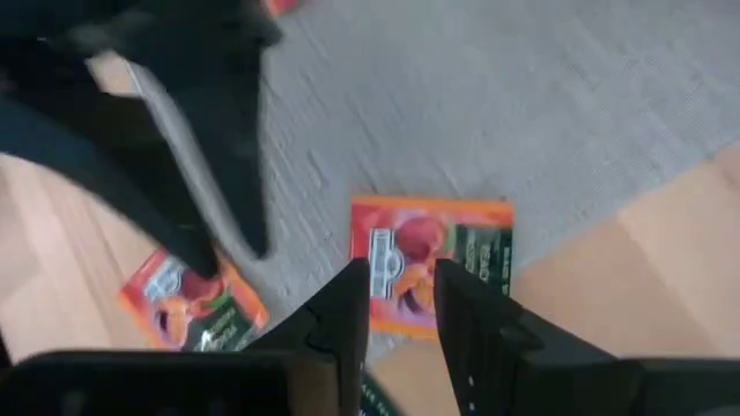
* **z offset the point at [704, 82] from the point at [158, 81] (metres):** 0.055
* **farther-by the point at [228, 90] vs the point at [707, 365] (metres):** 0.076
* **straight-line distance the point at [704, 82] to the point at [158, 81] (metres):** 0.201
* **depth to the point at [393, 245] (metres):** 0.171
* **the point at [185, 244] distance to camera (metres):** 0.125
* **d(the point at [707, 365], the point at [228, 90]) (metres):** 0.117
